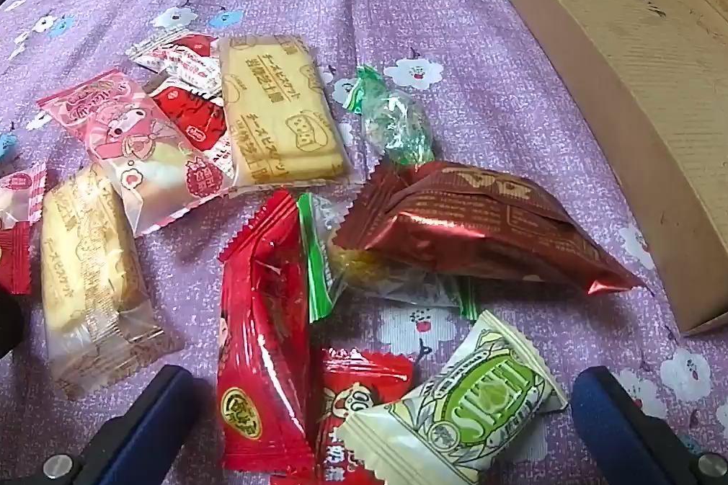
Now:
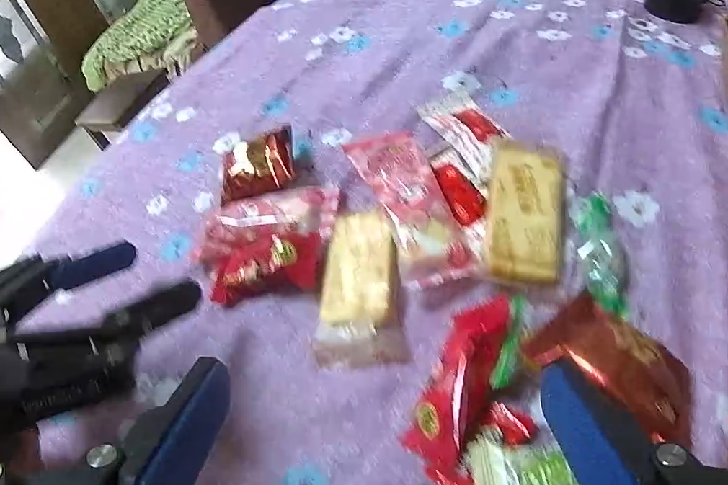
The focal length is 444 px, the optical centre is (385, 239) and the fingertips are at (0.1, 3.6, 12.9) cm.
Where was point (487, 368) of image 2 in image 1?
[297, 300]
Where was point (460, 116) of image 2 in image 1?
[177, 41]
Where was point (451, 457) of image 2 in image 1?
[306, 456]
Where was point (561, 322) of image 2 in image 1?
[375, 196]
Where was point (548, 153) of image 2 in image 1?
[290, 41]
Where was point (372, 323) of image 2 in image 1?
[112, 305]
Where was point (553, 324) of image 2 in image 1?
[365, 201]
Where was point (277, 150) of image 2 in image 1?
out of view
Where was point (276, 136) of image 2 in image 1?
out of view
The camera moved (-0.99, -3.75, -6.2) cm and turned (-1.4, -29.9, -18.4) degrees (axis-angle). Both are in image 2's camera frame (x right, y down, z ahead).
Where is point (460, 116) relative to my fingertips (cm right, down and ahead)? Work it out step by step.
Match in image 1: (177, 41)
Lens distortion: too large to triangulate
Estimated depth ≈ 26.3 cm
Right of the camera ≈ 4.6 cm
Down from the camera ≈ -7.6 cm
Offset = (right, down, depth) - fingertips = (4.6, -7.6, 26.3) - (0.1, 3.6, 12.9) = (4.5, -11.2, 13.4) cm
Between the fingers? no
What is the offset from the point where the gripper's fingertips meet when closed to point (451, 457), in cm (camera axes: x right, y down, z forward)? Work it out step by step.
Match in image 1: (306, 456)
Lens distortion: too large to triangulate
Estimated depth ≈ 15.1 cm
Right of the camera ≈ 2.5 cm
Down from the camera ≈ 8.2 cm
Offset = (right, down, depth) - fingertips = (2.5, 8.2, 15.1) - (0.1, 3.6, 12.9) = (2.4, 4.6, 2.2) cm
Between the fingers? no
